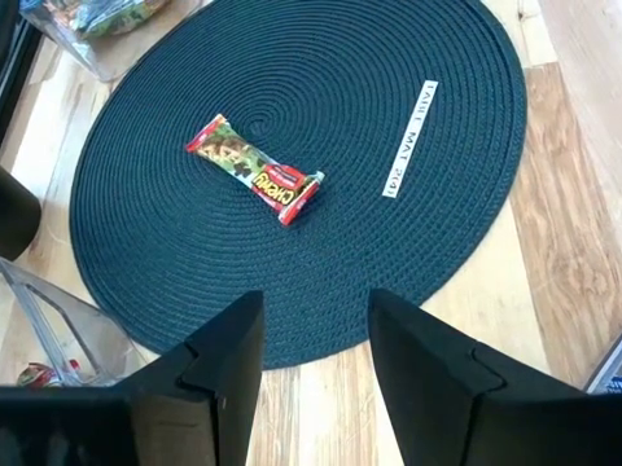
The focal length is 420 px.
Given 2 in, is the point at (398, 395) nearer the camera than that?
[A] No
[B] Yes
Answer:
A
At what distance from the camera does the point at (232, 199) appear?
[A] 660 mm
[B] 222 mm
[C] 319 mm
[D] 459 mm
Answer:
C
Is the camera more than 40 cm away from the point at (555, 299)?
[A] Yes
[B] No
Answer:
B
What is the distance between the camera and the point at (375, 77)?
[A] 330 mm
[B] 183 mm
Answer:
A
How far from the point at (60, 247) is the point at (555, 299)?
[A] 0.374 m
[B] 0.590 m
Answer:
A
